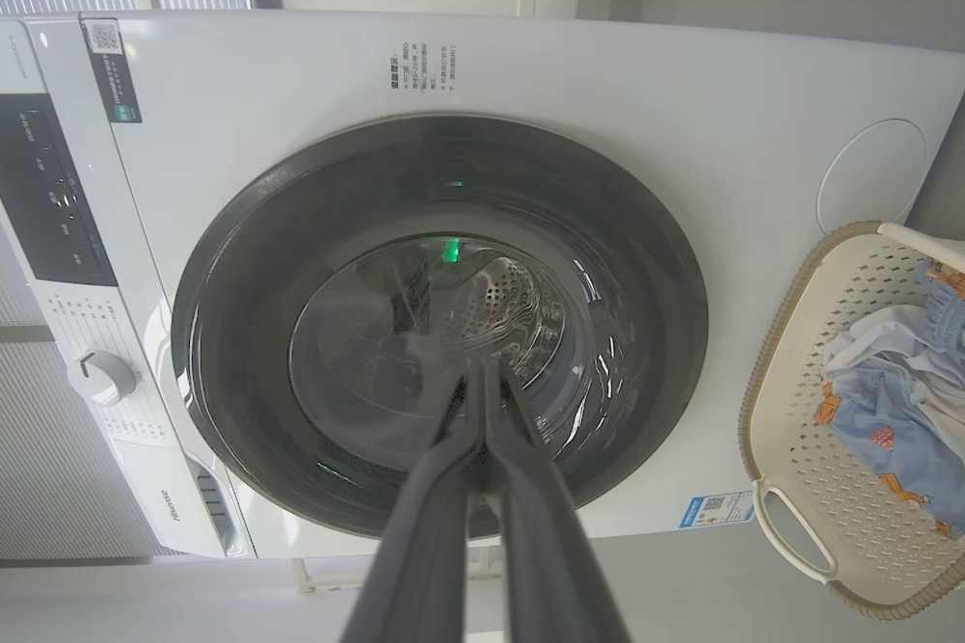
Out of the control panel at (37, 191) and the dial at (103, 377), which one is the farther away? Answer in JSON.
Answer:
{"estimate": "dial"}
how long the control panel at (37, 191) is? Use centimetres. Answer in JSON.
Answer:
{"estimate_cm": 14.9}
